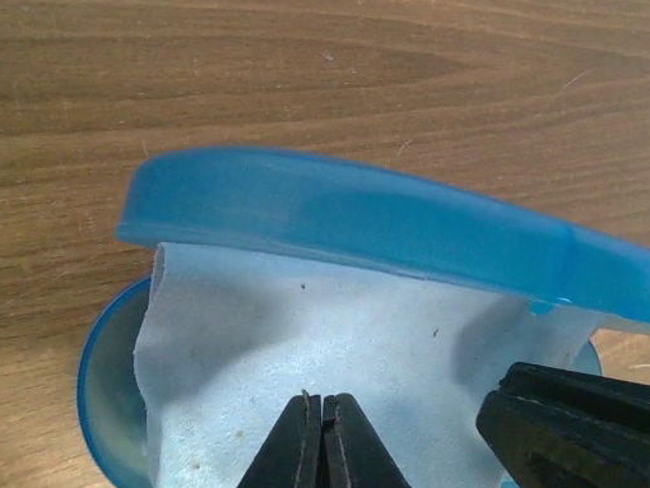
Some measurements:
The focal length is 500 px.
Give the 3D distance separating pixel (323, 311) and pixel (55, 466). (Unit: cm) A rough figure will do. 7 cm
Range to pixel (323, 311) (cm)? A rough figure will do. 12 cm
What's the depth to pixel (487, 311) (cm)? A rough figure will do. 14 cm
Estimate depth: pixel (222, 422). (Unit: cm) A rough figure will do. 11 cm
